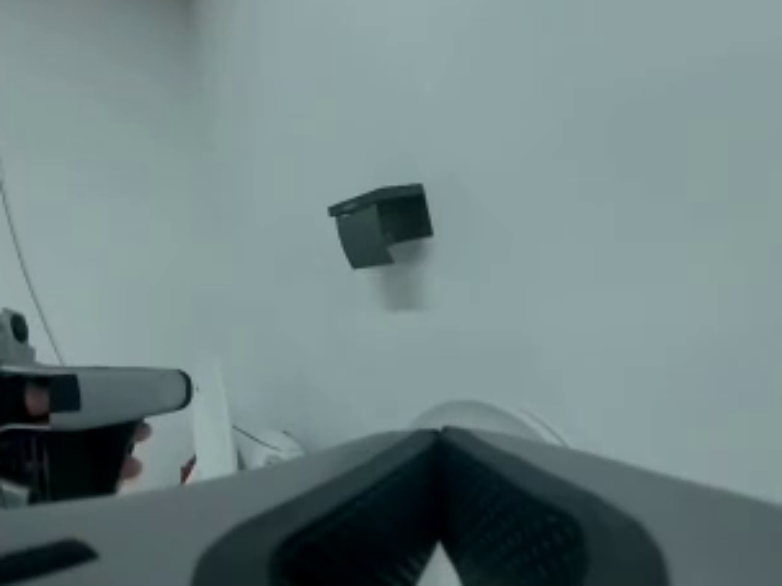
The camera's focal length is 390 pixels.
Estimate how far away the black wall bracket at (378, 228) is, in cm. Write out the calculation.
True size ≈ 16.9 cm
Edge pixels: (341, 242), (426, 211)
Size in the image = √((426 − 341)² + (242 − 211)²) = 90 px
Distance from the camera = focal length × true size ÷ size in the image = 390 × 16.9 ÷ 90 = 73.2 cm
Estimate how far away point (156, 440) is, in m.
1.156
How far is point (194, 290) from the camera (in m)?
1.372
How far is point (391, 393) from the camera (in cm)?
86.7
